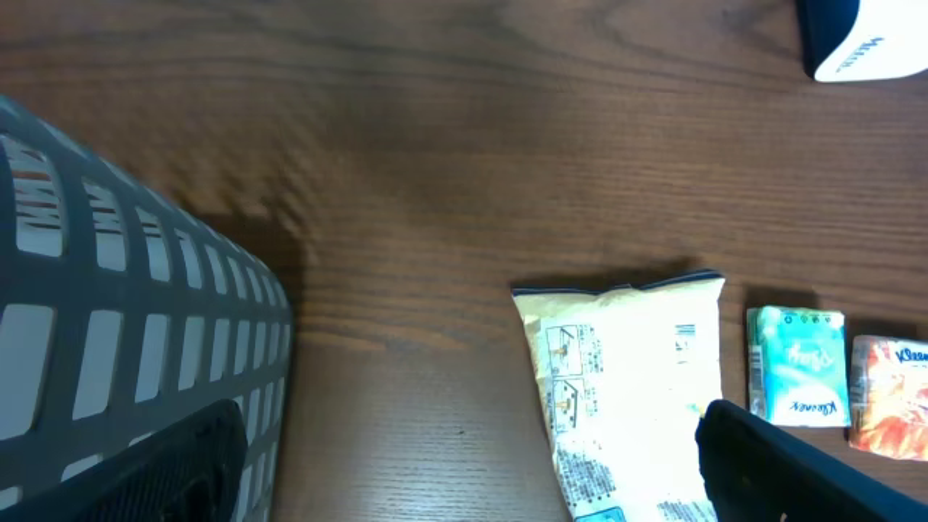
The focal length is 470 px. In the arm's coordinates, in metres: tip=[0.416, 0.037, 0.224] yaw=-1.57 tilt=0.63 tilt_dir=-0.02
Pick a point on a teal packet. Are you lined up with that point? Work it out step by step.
Teal packet: pixel (798, 377)
Where the gripper would land if lowered straight down: (459, 368)
Error right in the picture ≈ 0.212 m
Error up in the picture ≈ -0.003 m
Picture right, in the arm's axes = (cos(yaw), sin(yaw)) = (cos(-1.57), sin(-1.57)) = (0.001, -1.000)
Picture up, in the arm's axes = (-sin(yaw), cos(yaw)) = (1.000, 0.001)
Move = error right * picture right + error up * picture up = 0.212 * (0.001, -1.000) + (-0.003) * (1.000, 0.001) = (-0.003, -0.212) m
Target = tip + move = (0.416, 0.037) + (-0.003, -0.212) = (0.413, -0.175) m
Length of the move = sqrt((-0.003)^2 + (-0.212)^2) = 0.212 m
Lined up (within 0.02 m)? 0.212 >= 0.02, so no
